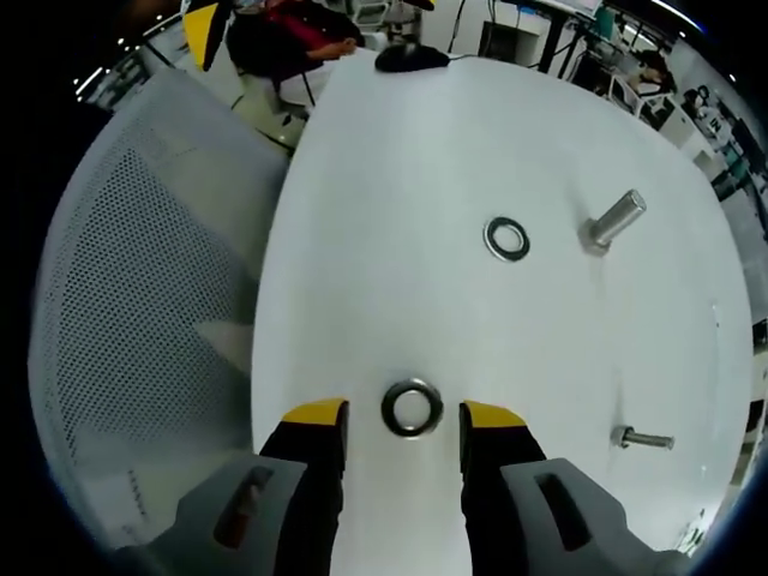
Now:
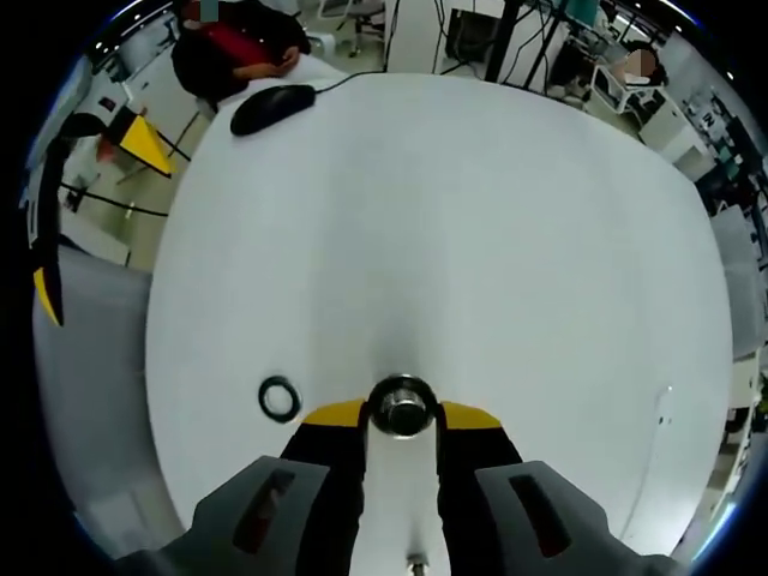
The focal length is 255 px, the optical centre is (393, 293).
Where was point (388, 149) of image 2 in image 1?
[524, 103]
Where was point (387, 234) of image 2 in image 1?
[549, 146]
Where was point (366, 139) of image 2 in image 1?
[506, 94]
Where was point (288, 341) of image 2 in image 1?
[509, 193]
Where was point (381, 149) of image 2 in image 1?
[520, 102]
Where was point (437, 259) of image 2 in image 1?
[582, 167]
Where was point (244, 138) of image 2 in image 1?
[390, 75]
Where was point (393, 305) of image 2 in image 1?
[570, 184]
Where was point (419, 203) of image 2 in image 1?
[559, 135]
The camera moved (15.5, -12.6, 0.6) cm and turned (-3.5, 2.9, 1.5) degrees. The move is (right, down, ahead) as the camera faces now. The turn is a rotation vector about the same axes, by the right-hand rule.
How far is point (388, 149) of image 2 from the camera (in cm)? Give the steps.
In image 1: (524, 103)
Lens distortion: too large to triangulate
Depth ≈ 21.2 cm
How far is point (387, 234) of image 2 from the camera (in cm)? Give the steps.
In image 1: (549, 146)
Lens distortion: too large to triangulate
Depth ≈ 18.9 cm
